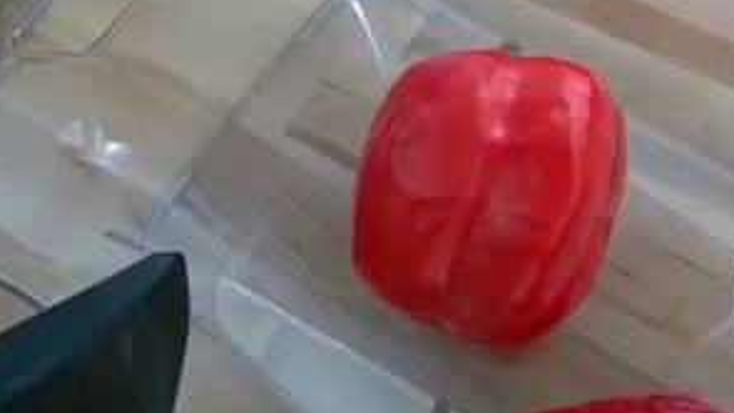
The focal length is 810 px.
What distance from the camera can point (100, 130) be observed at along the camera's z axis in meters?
0.316

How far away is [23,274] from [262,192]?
0.093 m

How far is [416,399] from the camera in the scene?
0.265 metres

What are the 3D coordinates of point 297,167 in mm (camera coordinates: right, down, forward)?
(-25, -14, 296)

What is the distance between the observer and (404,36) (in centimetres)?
30.4

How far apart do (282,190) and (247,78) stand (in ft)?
0.160

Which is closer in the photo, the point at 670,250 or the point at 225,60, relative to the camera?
the point at 670,250

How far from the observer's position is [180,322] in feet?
0.348

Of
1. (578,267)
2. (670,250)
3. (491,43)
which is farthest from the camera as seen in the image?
(491,43)

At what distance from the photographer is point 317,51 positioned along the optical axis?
0.308 m

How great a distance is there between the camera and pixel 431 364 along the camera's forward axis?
26.7 cm

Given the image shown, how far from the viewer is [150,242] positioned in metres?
0.298

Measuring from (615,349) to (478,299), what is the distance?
75mm

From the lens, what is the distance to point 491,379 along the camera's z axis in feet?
0.860

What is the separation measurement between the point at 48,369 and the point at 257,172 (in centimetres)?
22.6

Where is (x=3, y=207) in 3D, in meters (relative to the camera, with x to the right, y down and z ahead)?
(-0.137, 0.000, 0.313)

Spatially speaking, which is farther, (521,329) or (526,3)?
(526,3)

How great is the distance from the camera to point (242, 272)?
0.945 feet

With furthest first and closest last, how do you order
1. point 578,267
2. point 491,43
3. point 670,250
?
point 491,43 > point 670,250 > point 578,267

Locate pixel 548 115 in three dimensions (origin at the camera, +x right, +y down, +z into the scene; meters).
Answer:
(0.048, -0.024, 0.209)

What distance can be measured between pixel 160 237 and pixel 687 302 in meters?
0.184

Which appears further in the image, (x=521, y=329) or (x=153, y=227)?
(x=153, y=227)

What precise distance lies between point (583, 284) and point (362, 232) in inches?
2.43
